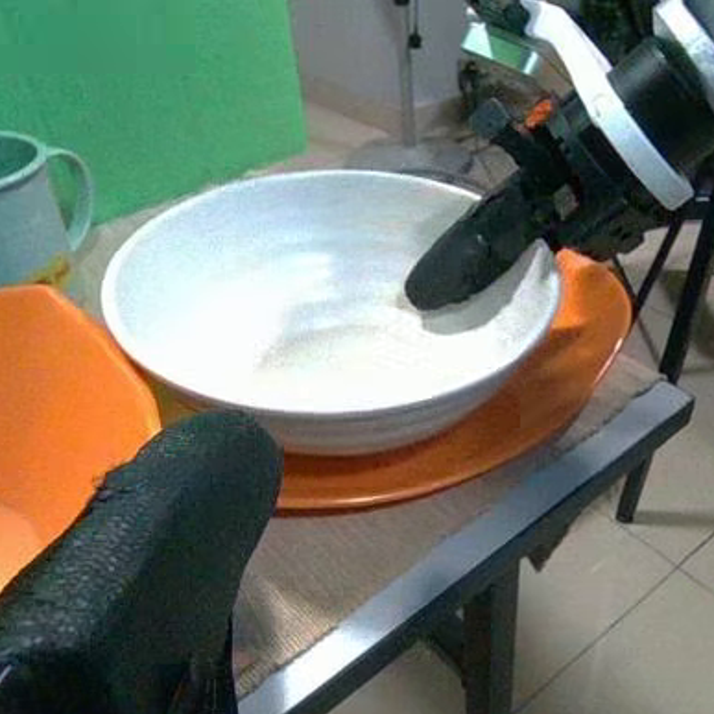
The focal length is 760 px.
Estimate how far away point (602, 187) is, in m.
0.27
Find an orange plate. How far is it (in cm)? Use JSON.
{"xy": [552, 388], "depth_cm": 33.0}
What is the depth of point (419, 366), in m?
0.32
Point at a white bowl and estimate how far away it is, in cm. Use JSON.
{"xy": [257, 297], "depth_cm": 34.1}
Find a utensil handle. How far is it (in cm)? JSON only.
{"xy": [85, 187], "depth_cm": 41.2}
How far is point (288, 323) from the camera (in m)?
0.34
